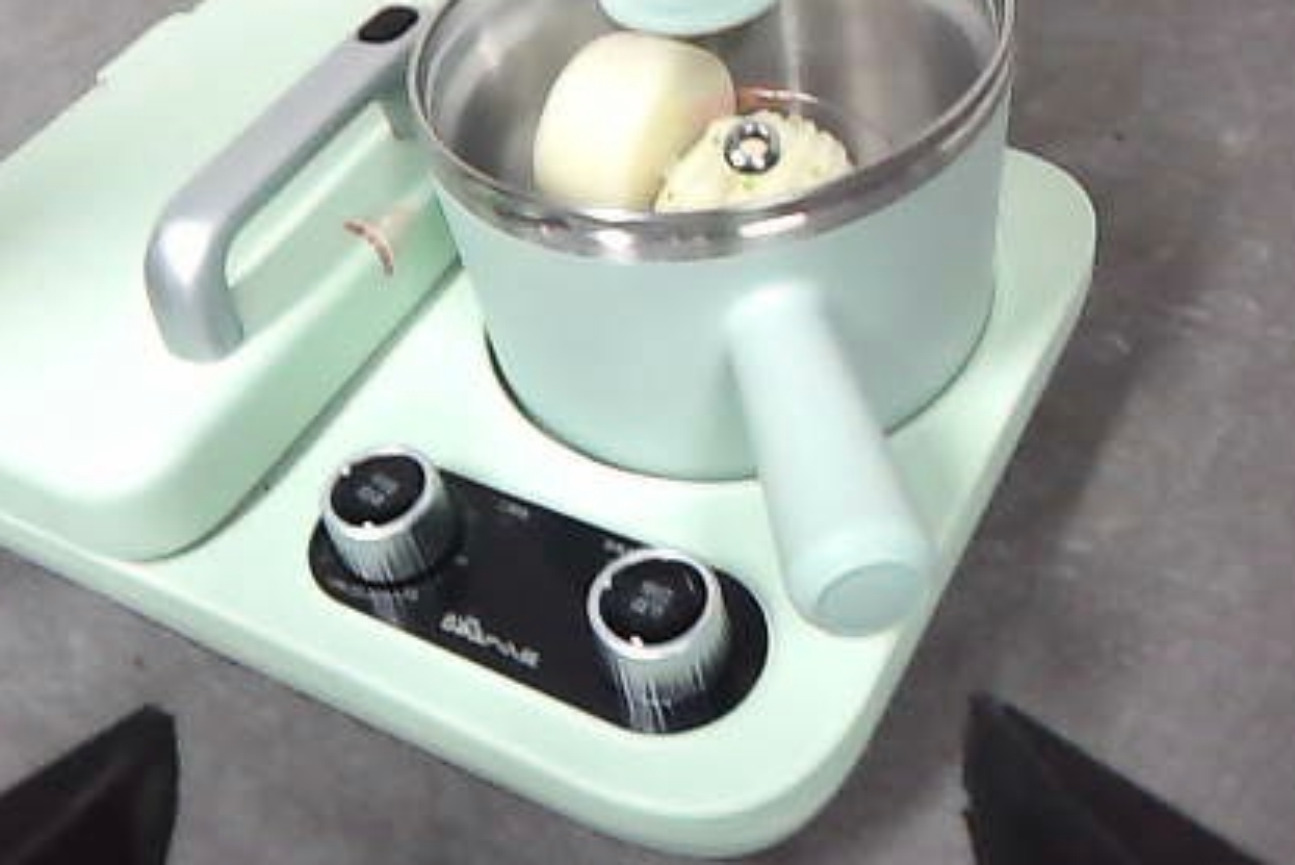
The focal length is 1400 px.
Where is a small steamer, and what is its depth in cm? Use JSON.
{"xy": [747, 307], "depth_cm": 33.2}
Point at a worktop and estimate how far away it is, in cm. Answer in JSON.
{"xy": [1293, 291], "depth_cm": 46.2}
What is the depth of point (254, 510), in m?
0.41
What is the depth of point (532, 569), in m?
0.37
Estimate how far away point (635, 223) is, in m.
0.32
